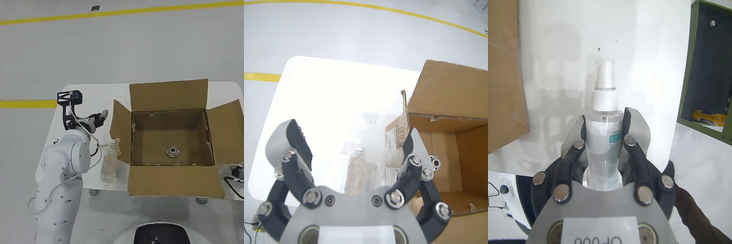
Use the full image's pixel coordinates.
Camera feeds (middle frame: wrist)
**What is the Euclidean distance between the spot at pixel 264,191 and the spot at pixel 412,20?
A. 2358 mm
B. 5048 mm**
A.

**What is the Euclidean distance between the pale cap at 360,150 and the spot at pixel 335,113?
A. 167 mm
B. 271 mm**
A.

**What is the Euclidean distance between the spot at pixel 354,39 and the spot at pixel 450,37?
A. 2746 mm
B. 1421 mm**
B.

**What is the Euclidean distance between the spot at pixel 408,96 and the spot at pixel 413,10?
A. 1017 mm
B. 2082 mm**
B.

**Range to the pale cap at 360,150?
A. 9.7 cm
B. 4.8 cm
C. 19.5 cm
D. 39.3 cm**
D.

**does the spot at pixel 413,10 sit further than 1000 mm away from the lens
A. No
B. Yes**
B.

